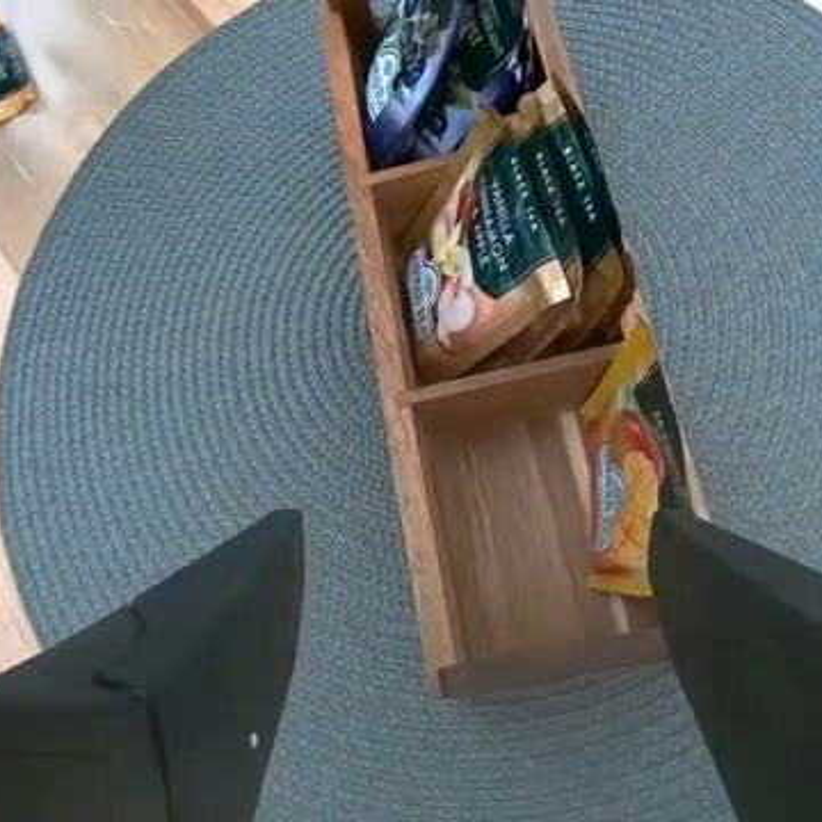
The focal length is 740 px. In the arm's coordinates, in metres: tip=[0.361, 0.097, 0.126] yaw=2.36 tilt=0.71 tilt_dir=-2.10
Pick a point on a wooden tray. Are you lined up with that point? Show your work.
Wooden tray: pixel (519, 629)
Where the gripper would land, going straight down: (536, 606)
Error right in the image: about -0.005 m
Error up in the image: about -0.006 m
Image right, in the arm's axes = (cos(yaw), sin(yaw)) = (cos(2.36), sin(2.36)) = (-0.710, 0.704)
Image up, in the arm's axes = (-sin(yaw), cos(yaw)) = (-0.704, -0.710)
Move = error right * image right + error up * image up = -0.005 * (-0.710, 0.704) + (-0.006) * (-0.704, -0.710) = (0.008, 0.001) m
Target = tip + move = (0.361, 0.097) + (0.008, 0.001) = (0.369, 0.098) m
Length of the move = sqrt(0.008^2 + 0.001^2) = 0.008 m
Lined up (within 0.02 m)? 0.008 < 0.02, so yes
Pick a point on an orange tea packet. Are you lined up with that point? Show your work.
Orange tea packet: pixel (626, 414)
Where the gripper would land, going straight down: (536, 606)
Error right in the image: about 0.029 m
Error up in the image: about 0.047 m
Image right, in the arm's axes = (cos(yaw), sin(yaw)) = (cos(2.36), sin(2.36)) = (-0.710, 0.704)
Image up, in the arm's axes = (-sin(yaw), cos(yaw)) = (-0.704, -0.710)
Move = error right * image right + error up * image up = 0.029 * (-0.710, 0.704) + 0.047 * (-0.704, -0.710) = (-0.054, -0.013) m
Target = tip + move = (0.361, 0.097) + (-0.054, -0.013) = (0.307, 0.084) m
Length of the move = sqrt((-0.054)^2 + (-0.013)^2) = 0.056 m
Lined up (within 0.02 m)? 0.056 >= 0.02, so no
